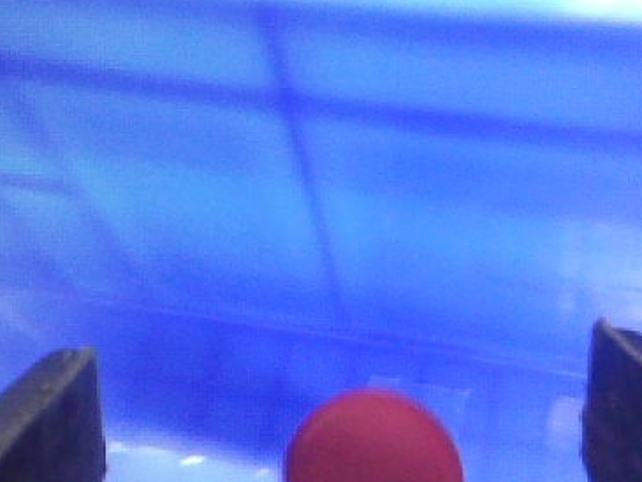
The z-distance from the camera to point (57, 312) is 0.315 m.
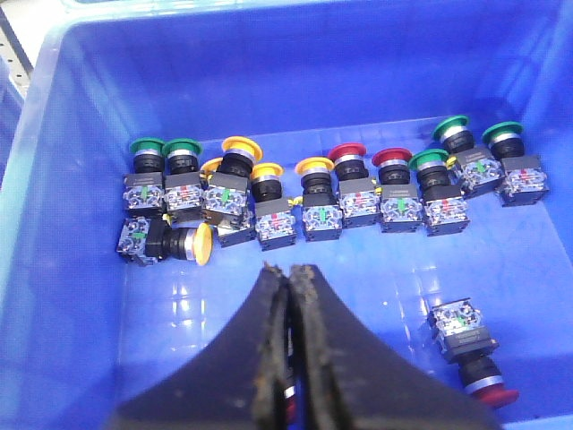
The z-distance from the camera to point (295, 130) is 0.472 m.
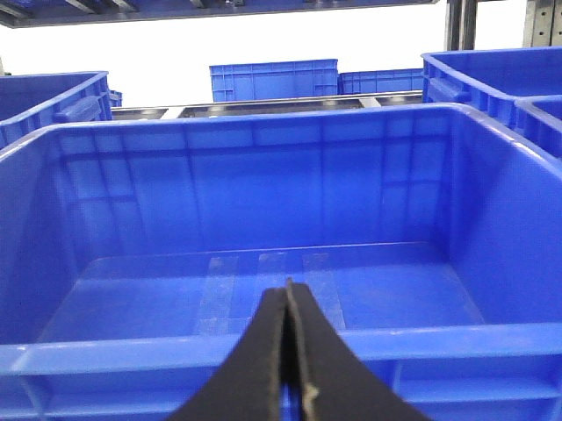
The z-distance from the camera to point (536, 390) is 0.186 m.
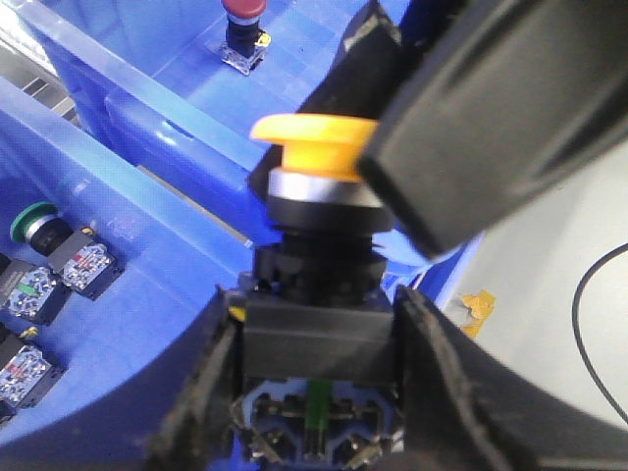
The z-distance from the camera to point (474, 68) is 0.069 m.
